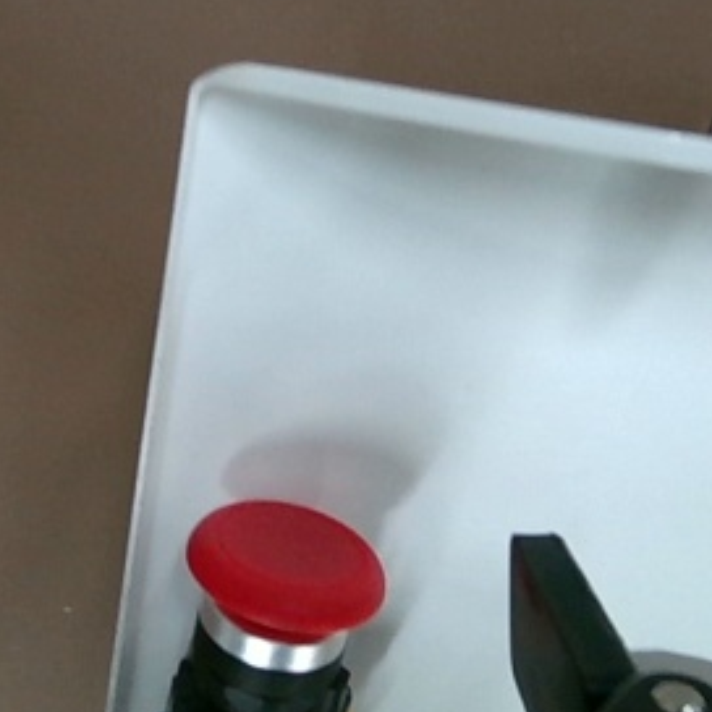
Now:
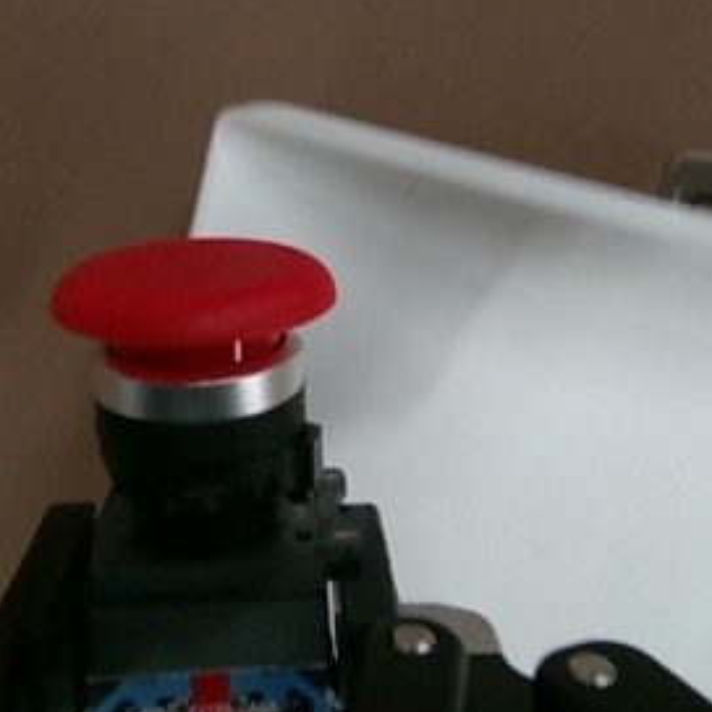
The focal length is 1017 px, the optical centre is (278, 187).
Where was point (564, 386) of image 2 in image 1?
[593, 343]
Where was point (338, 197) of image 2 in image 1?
[332, 159]
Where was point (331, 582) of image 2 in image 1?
on the gripper
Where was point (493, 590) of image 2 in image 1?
hidden
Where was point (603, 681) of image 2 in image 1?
on the gripper
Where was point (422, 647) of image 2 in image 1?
on the gripper
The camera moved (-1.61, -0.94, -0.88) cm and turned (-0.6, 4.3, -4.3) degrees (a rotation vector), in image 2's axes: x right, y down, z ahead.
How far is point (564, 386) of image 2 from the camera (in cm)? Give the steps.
In image 1: (593, 343)
Lens distortion: small
Corrected for the turn = (593, 343) rotated by (0.6, -4.3, 4.3) degrees = (499, 349)
Shift in x = 499 - 564 = -65 px
Pixels from centre = 499 - 278 = 221 px
Depth = (focal length * move right - pixels from centre * move ahead) / shift = (1017 * (-1.61) - 221 * (-0.88)) / (-65) = (-1637.37 - (-194.48)) / (-65) = -1442.89 / (-65) = 22.2 cm
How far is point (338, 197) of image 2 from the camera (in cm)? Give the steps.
In image 1: (332, 159)
Lens distortion: small
Corrected for the turn = (332, 159) rotated by (0.6, -4.3, 4.3) degrees = (258, 150)
Shift in x = 258 - 338 = -80 px
Pixels from centre = 258 - 278 = -20 px
Depth = (focal length * move right - pixels from centre * move ahead) / shift = (1017 * (-1.61) - (-20) * (-0.88)) / (-80) = (-1637.37 - 17.6) / (-80) = -1654.97 / (-80) = 20.7 cm
